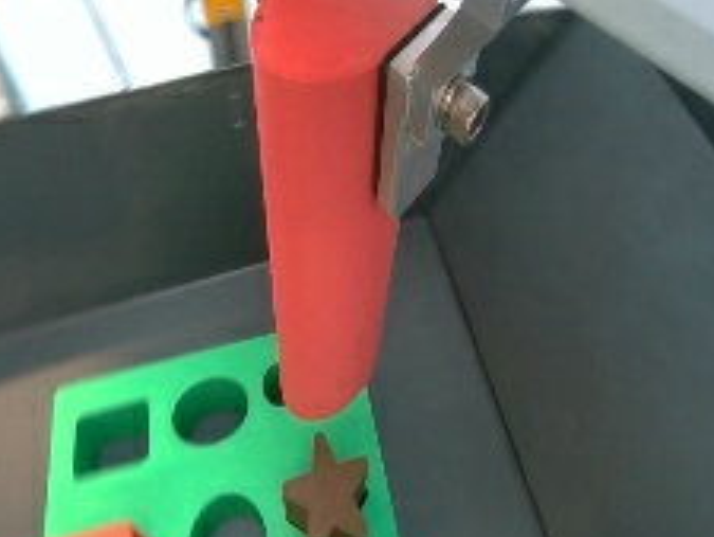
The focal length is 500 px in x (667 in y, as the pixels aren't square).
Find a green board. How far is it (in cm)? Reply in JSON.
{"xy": [122, 443], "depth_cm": 39.7}
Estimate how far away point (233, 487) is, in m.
0.340
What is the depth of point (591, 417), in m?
0.361
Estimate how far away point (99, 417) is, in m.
0.368
